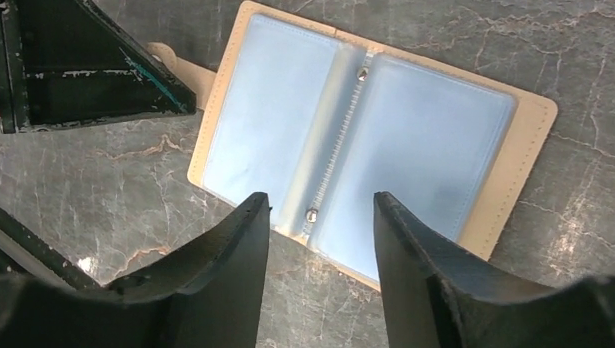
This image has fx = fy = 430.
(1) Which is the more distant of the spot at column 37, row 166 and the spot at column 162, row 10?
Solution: the spot at column 37, row 166
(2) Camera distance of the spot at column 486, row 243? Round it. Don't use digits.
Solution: seven inches
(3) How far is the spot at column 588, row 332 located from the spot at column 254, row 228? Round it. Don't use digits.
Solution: four inches
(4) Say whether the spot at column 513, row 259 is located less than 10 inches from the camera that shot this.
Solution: yep
